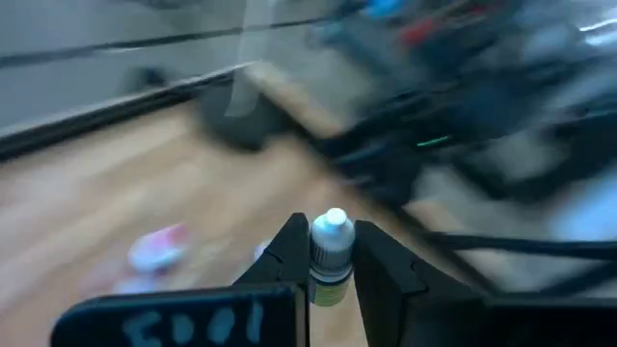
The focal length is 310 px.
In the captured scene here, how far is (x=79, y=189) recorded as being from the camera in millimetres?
343

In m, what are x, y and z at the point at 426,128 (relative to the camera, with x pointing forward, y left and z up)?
(0.390, -0.144, 0.061)

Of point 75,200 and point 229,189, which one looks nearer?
point 75,200

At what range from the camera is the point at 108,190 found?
0.361m

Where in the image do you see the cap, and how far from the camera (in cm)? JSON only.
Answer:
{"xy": [333, 241], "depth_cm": 9.2}

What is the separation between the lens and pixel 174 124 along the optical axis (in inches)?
19.33

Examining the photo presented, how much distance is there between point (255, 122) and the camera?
56.6cm

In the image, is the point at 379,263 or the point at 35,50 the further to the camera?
the point at 35,50

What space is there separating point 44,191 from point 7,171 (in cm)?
3.9

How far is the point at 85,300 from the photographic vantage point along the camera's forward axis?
0.291m

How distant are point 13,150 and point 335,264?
0.396 m

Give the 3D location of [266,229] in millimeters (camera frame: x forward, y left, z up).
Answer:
(455, 65, -76)

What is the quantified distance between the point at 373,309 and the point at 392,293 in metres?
0.016

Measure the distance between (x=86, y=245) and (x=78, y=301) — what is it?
57 millimetres

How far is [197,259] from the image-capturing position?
36.6cm

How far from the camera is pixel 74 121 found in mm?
377

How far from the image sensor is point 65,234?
0.307 meters

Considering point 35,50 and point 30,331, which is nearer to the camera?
point 30,331
